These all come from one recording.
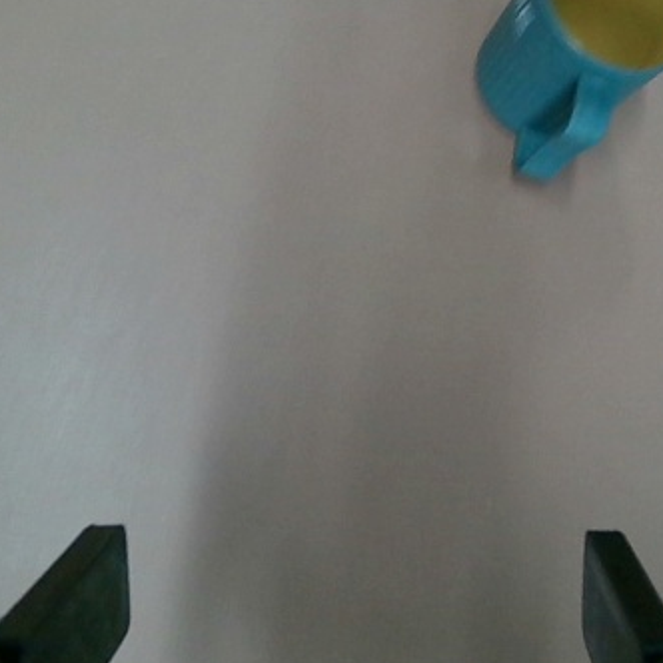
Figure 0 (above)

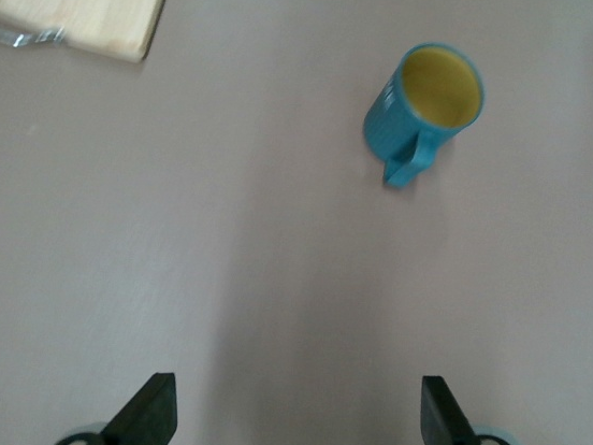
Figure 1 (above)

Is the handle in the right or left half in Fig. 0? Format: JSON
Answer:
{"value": "right"}
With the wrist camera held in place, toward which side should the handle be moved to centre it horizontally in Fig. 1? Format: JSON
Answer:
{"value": "left"}
